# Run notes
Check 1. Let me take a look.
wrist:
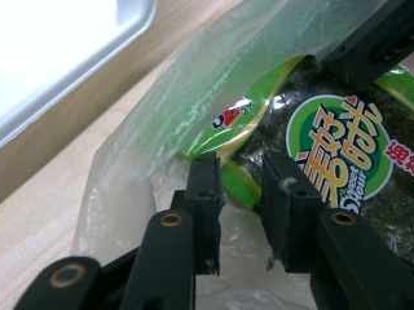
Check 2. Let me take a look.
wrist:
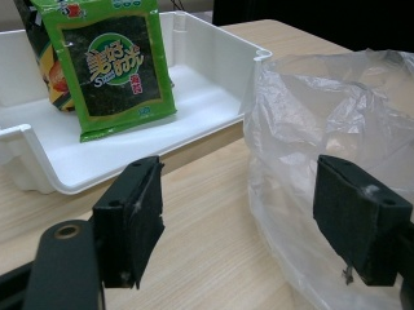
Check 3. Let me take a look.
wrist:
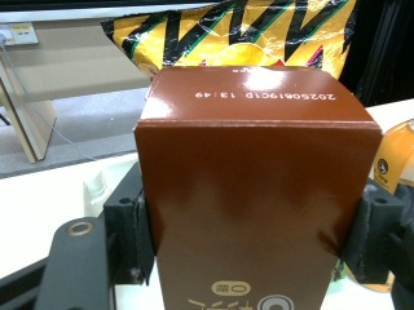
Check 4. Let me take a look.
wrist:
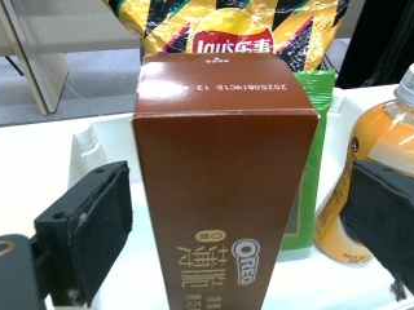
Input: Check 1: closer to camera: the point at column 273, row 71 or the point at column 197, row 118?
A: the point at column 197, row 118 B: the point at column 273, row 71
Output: A
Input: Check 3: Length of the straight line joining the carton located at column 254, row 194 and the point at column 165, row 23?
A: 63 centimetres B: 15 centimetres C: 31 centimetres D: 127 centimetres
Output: B
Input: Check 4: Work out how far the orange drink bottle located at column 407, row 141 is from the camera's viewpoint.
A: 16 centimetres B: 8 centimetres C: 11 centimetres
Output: A
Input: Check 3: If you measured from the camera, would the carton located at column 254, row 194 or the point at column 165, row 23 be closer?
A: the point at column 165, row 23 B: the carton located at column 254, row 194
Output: B
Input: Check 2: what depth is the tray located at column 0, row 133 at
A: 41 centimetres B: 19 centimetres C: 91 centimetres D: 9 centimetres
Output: B
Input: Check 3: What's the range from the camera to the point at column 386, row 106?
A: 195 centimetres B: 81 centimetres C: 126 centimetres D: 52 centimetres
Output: D
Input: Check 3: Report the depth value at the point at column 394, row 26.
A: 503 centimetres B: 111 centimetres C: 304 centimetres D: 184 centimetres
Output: B
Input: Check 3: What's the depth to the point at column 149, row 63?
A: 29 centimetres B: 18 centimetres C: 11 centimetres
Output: B
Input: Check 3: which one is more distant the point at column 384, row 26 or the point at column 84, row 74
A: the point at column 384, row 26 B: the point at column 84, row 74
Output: B
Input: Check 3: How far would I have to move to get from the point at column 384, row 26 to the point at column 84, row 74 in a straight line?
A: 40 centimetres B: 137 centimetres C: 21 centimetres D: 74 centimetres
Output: B
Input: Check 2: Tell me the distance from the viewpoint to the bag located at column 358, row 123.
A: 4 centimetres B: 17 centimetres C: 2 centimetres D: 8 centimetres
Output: B
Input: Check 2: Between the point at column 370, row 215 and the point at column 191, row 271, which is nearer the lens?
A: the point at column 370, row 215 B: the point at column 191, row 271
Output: A
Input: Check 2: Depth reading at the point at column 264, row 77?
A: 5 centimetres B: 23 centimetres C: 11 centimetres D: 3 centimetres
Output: B
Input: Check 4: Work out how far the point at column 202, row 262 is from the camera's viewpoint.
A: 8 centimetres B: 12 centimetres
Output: B
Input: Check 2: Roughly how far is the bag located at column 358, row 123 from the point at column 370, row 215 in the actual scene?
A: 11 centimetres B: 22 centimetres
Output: A
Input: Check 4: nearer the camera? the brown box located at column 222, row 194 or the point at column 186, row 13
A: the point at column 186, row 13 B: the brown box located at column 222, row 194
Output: B
